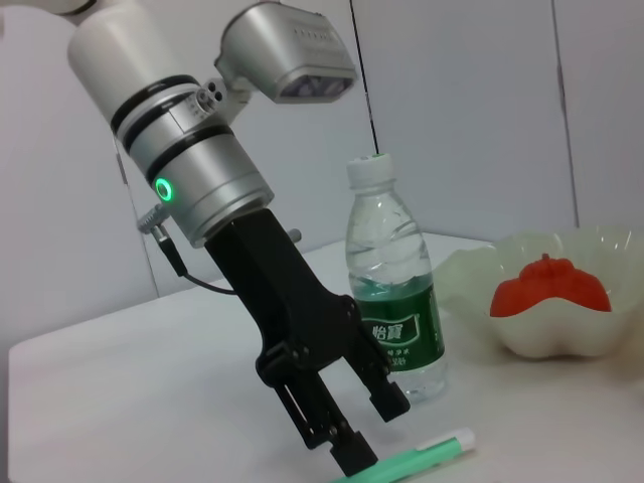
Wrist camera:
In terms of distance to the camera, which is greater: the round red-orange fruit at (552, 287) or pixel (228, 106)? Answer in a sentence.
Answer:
The round red-orange fruit at (552, 287) is more distant.
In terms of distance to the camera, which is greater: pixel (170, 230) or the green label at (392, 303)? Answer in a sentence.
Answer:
Pixel (170, 230) is more distant.
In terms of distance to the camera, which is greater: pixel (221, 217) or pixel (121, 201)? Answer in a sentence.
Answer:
Pixel (121, 201) is more distant.
